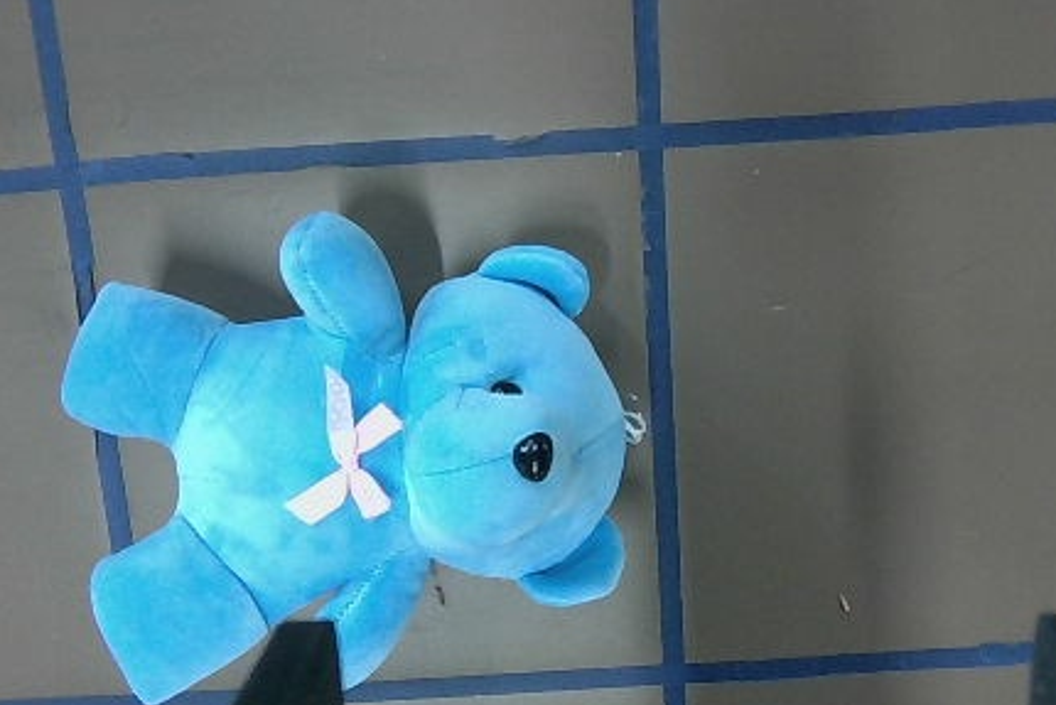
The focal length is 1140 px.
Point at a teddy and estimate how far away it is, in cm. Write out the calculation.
Position in the image: (354, 453)
Endpoints: (280, 251), (401, 633)
Apparent span = √((401 − 280)² + (633 − 251)²) = 401 px
Actual span ≈ 15.0 cm
Distance from the camera = focal length × actual span / apparent span = 1140 × 15.0 / 401 = 42.6 cm
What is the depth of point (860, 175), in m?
0.47
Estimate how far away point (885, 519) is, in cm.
48.8
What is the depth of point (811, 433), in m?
0.48
